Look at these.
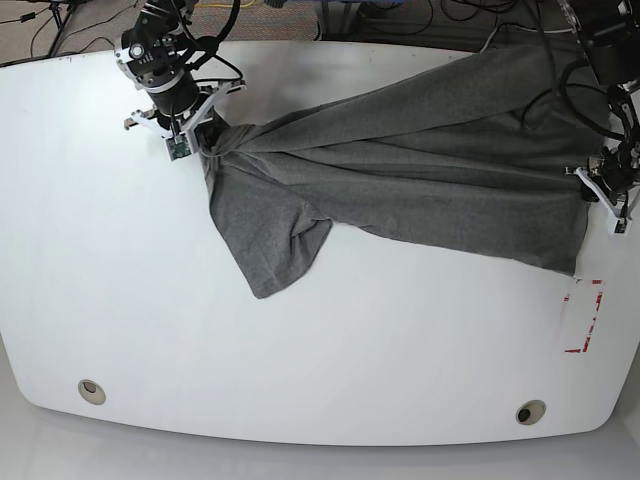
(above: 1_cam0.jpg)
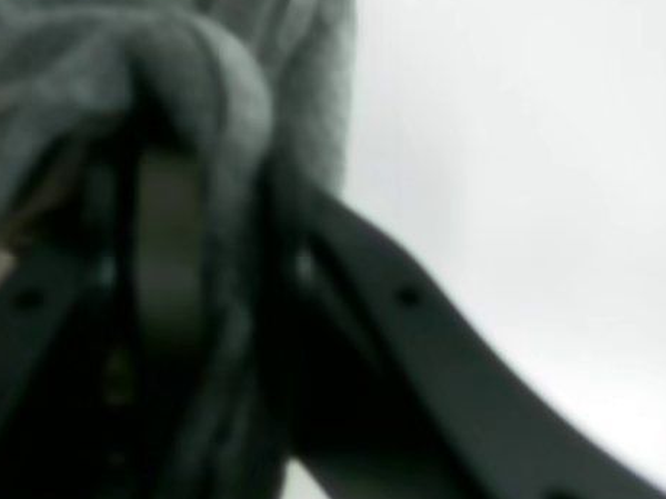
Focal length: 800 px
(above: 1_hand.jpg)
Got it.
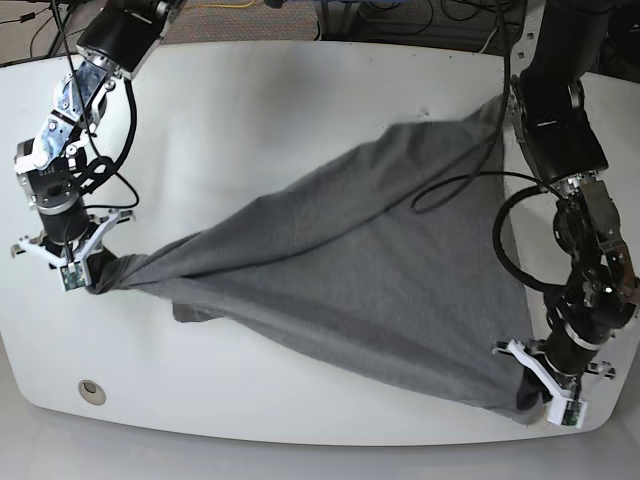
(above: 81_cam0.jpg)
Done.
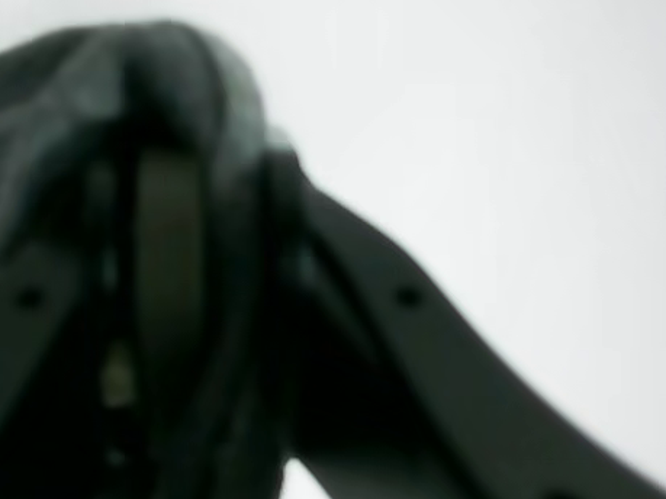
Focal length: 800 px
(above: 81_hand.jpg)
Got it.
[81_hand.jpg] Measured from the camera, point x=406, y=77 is 393 millimetres away.
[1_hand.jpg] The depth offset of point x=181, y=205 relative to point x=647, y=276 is -121 millimetres.
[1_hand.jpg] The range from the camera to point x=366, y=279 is 86 millimetres.
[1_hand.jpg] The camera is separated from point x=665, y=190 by 210 millimetres.
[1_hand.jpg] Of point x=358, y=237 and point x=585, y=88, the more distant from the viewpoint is point x=585, y=88.
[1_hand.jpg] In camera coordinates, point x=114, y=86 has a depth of 96 millimetres.
